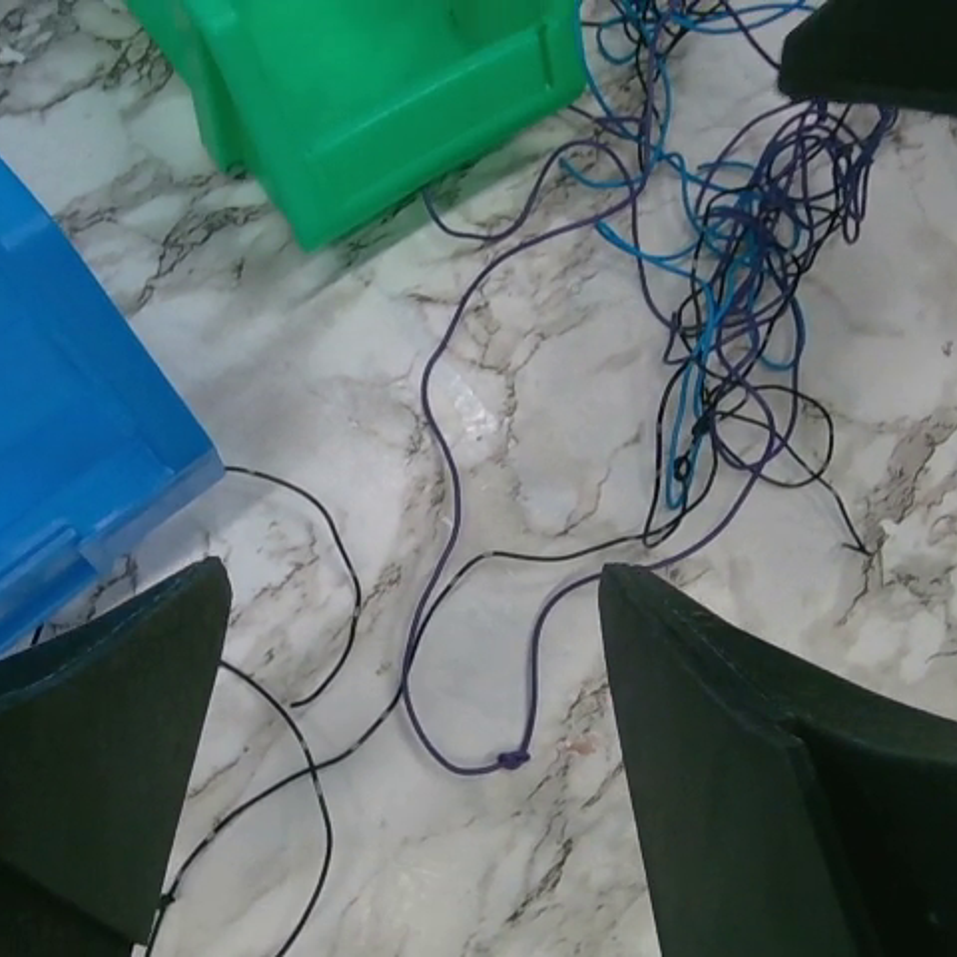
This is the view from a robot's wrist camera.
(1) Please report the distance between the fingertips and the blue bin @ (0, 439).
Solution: It measures 16 centimetres.
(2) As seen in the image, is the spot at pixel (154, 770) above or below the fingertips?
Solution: In the image, the spot at pixel (154, 770) is below the fingertips.
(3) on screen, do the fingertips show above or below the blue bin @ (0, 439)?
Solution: The fingertips appear below the blue bin @ (0, 439) in the shot.
